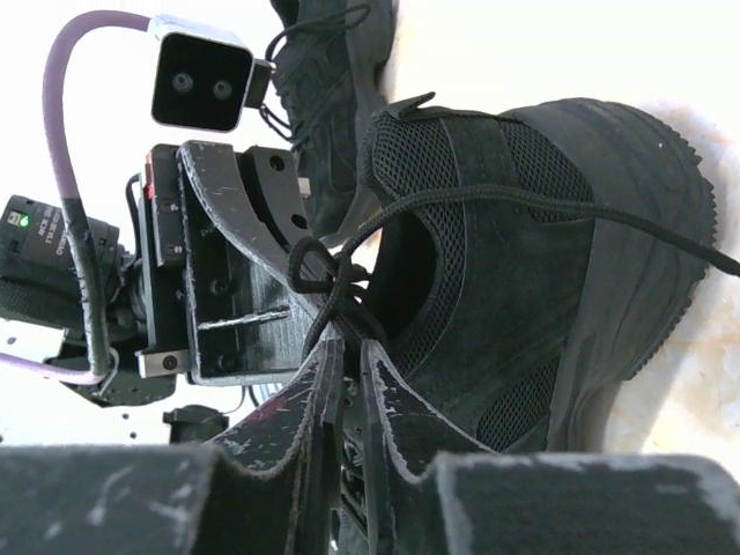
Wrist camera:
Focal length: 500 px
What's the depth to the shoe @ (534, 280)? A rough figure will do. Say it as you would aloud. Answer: Six inches.
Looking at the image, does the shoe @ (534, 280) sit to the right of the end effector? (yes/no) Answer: Yes.
